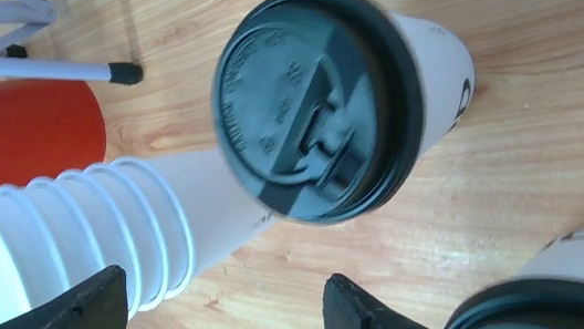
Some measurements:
depth reading for the lid at pixel (311,140)	0.172 m.
lateral correction for the lid at pixel (311,140)	Right: 0.030 m.
